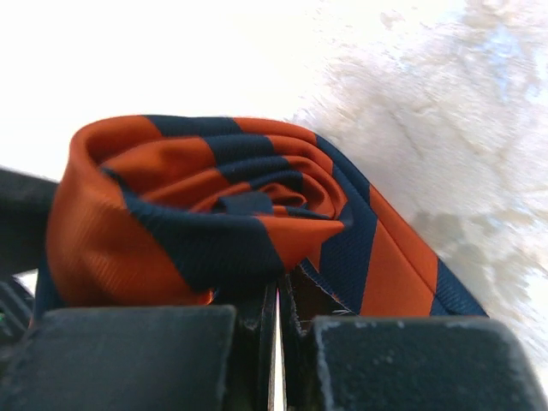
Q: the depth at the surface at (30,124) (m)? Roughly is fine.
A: 0.23 m
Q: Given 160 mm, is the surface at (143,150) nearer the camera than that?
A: yes
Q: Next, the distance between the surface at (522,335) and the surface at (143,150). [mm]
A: 132 mm
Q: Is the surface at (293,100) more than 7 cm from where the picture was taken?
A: yes
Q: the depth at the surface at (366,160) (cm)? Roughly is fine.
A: 12 cm
